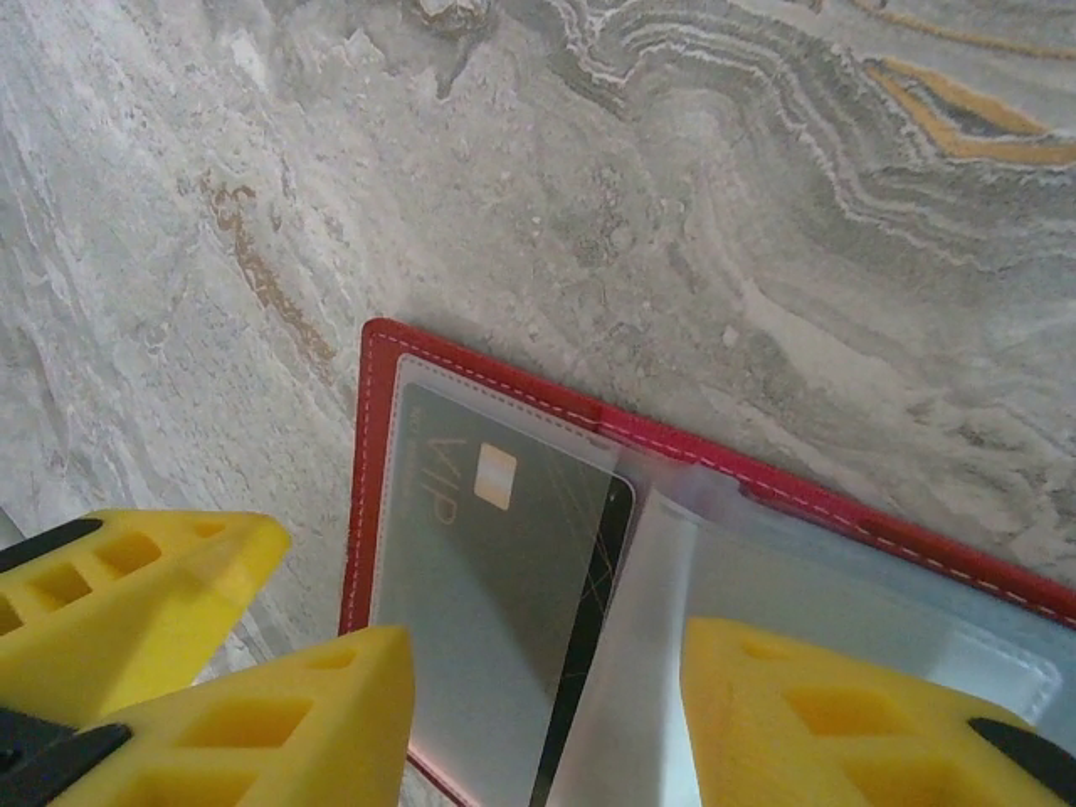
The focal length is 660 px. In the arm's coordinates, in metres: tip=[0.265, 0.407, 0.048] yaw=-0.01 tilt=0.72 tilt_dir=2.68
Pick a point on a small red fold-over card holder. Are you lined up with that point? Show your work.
Small red fold-over card holder: pixel (488, 374)
Going straight down, the gripper lands at: (620, 603)
Error right in the image ≈ -0.031 m
Error up in the image ≈ 0.037 m
Image right, in the arm's axes = (cos(yaw), sin(yaw)) = (cos(-0.01), sin(-0.01)) = (1.000, -0.010)
Image up, in the arm's axes = (-sin(yaw), cos(yaw)) = (0.010, 1.000)
Move = error right * image right + error up * image up = -0.031 * (1.000, -0.010) + 0.037 * (0.010, 1.000) = (-0.031, 0.037) m
Target = tip + move = (0.265, 0.407) + (-0.031, 0.037) = (0.234, 0.444) m
Distance to move = sqrt((-0.031)^2 + 0.037^2) = 0.048 m
Lined up (within 0.02 m)? 0.048 >= 0.02, so no
